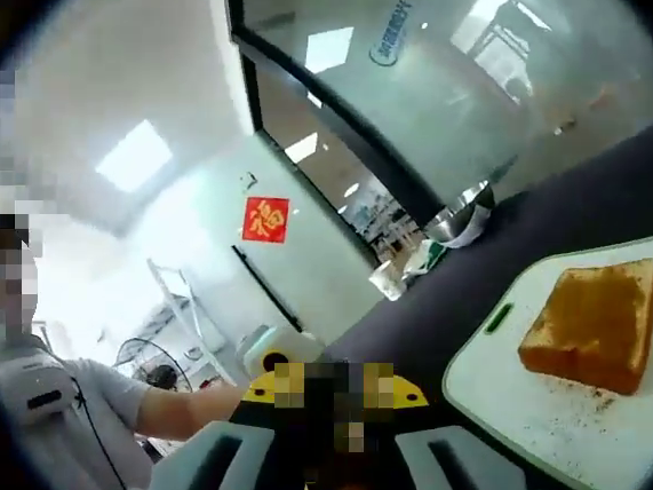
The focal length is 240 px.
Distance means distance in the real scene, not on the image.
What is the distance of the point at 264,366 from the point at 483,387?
0.194 metres

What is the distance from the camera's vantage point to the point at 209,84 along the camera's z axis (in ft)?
4.029

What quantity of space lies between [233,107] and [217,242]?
1074mm

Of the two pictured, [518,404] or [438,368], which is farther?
[438,368]

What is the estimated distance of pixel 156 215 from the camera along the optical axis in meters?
1.738

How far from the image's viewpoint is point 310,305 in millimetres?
1688

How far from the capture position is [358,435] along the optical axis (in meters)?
0.059

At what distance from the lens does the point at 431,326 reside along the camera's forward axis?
324 millimetres

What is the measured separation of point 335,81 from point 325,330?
1.529 m

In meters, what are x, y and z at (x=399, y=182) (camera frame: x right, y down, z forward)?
(0.267, -0.231, 0.841)

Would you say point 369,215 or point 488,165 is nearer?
point 488,165

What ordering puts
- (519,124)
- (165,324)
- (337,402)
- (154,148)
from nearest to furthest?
(337,402)
(519,124)
(154,148)
(165,324)

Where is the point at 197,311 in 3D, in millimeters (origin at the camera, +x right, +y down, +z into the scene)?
(-1005, 507, 1632)

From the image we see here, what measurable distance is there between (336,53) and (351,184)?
0.860 meters

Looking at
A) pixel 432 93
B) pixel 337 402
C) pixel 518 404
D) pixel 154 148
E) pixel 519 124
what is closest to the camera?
pixel 337 402

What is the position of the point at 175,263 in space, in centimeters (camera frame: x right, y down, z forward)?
(-123.9, 14.4, 170.4)

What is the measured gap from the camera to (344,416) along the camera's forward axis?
0.215ft

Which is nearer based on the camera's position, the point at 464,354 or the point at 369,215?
the point at 464,354

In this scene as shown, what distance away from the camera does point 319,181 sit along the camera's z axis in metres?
1.660

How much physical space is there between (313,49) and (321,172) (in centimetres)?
90.5

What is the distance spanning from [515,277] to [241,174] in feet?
6.260

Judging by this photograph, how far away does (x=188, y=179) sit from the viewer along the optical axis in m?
1.783

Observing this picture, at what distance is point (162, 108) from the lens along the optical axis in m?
1.129
